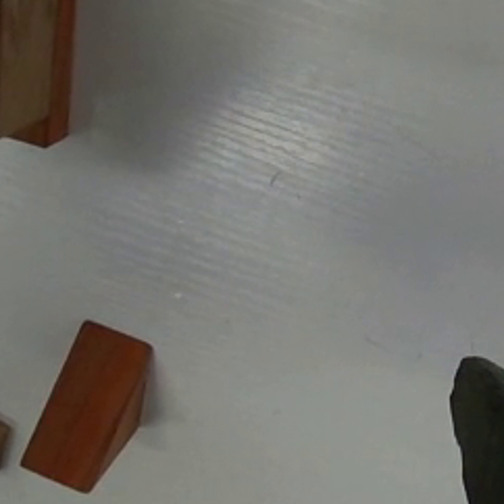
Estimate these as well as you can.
[request] hey, quick one: which side does the reddish-brown block at x=92, y=411 need to scoot toward to be centred horizontally in the picture?
a: left
b: right
[reply] b: right
[request] From this view, does the reddish-brown block at x=92, y=411 appear wider than 2 centimeters?
a: Yes
b: No
[reply] a: Yes
